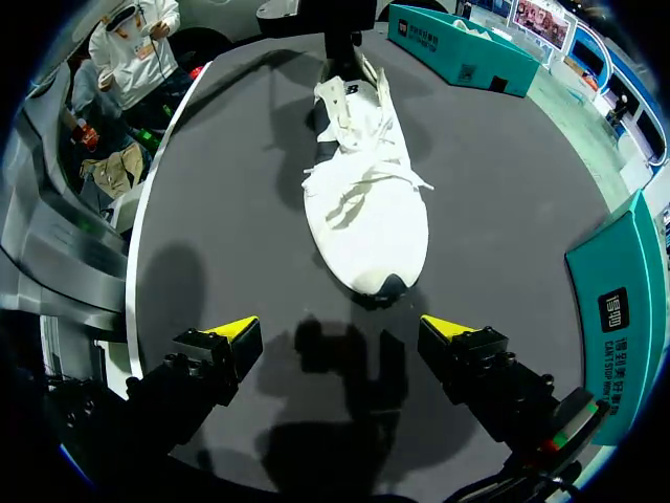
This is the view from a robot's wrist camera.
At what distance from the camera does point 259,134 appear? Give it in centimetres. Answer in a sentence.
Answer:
Its depth is about 30.0 cm.
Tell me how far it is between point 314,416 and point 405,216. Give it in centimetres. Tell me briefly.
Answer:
Around 19.5 cm.
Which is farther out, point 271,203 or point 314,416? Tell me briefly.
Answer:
Point 271,203, I'd say.
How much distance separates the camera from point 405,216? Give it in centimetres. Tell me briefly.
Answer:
15.7 cm, roughly.
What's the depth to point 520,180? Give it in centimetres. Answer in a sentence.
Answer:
It's about 24.5 cm away.
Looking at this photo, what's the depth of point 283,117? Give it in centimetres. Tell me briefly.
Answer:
Around 31.2 cm.
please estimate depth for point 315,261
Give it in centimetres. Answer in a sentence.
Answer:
That's 21.7 cm.
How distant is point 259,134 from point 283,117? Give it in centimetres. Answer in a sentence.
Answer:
I get 4.9 cm.
